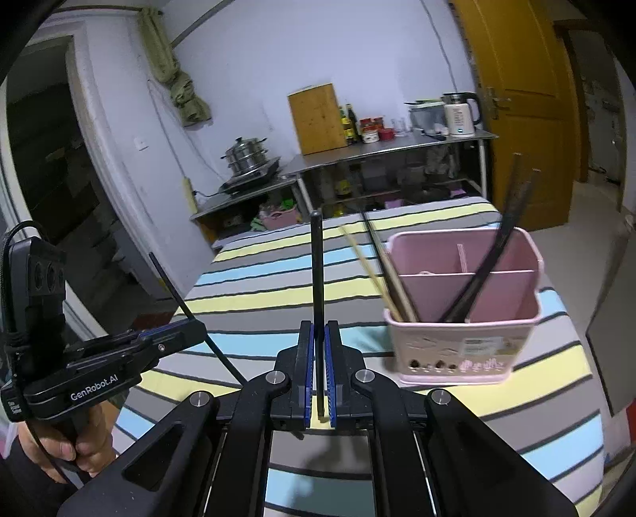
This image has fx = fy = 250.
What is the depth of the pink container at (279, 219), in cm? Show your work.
Actual span ≈ 22.6 cm
Edges: (263, 224), (300, 214)
Apparent span = √((300 - 263)² + (224 - 214)²) = 38 px
Depth = focal length × actual span / apparent span = 250 × 22.6 / 38 = 148.7 cm
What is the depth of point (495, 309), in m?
0.193
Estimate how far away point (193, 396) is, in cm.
6.4
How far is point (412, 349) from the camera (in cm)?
20.9
